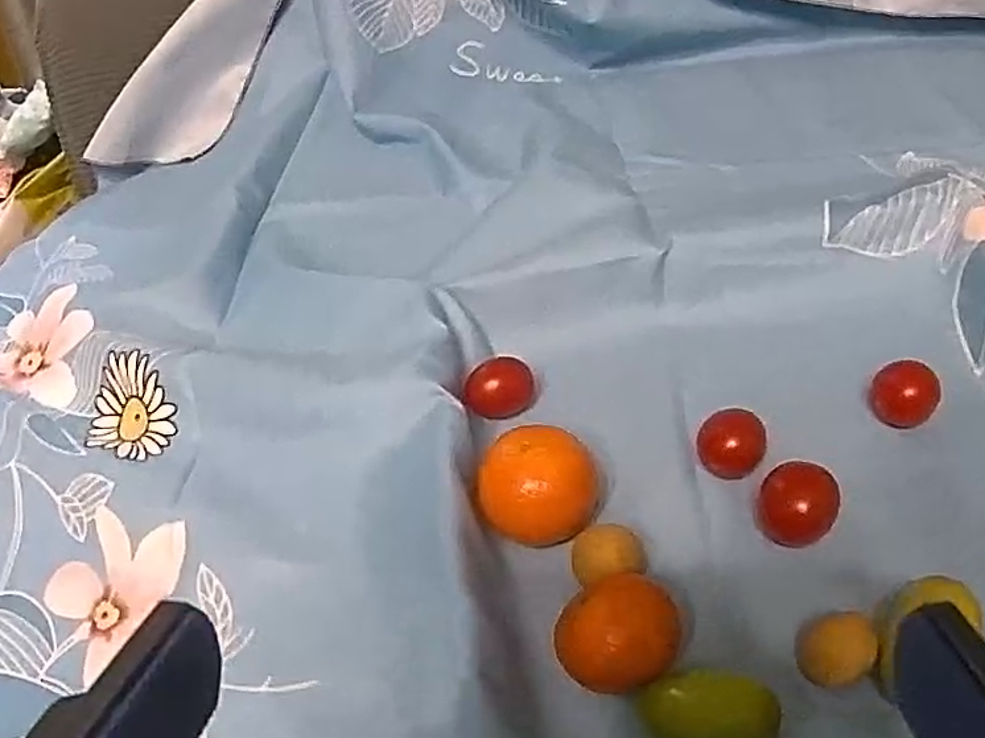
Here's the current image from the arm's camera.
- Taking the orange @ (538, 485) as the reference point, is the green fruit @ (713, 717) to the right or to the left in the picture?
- right
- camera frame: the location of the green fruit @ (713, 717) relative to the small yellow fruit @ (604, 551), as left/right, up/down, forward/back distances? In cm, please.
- 3.1 centimeters right, 4.2 centimeters down, 5.3 centimeters back
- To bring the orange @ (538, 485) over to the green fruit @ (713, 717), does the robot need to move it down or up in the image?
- down
